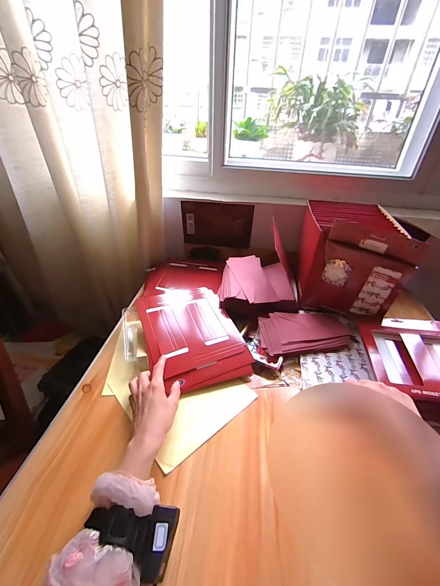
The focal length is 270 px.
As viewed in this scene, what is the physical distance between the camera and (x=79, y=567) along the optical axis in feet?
0.932

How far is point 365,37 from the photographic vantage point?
1.045m

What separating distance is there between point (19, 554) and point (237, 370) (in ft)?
1.326

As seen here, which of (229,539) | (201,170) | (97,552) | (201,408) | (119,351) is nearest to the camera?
(97,552)

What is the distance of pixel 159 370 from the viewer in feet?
1.653

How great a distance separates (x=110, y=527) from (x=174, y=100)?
143.5cm

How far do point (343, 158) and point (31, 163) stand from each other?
1.153 metres

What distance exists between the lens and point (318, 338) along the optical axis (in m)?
0.636

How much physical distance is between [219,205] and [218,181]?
0.090 m

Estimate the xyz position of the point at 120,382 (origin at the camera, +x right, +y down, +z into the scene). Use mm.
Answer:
(-205, 183, 553)

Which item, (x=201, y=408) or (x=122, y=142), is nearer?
(x=201, y=408)

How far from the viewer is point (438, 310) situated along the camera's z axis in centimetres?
155.0

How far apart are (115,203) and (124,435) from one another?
630 mm

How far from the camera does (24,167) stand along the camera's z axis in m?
0.791

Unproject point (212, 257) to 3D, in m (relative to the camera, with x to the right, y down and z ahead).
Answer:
(-0.027, -0.125, 0.951)

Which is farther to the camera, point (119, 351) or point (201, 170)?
point (201, 170)

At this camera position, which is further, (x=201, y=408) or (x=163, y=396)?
(x=201, y=408)

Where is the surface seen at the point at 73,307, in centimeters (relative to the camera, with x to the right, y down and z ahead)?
(-61.6, 6.1, 112.8)

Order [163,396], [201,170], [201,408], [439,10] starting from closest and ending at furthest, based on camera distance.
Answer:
[163,396] → [201,408] → [201,170] → [439,10]

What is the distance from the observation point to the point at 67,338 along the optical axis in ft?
3.782

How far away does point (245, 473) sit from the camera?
425 mm

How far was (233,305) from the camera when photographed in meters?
0.680

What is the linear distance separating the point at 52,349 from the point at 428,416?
4.108 feet
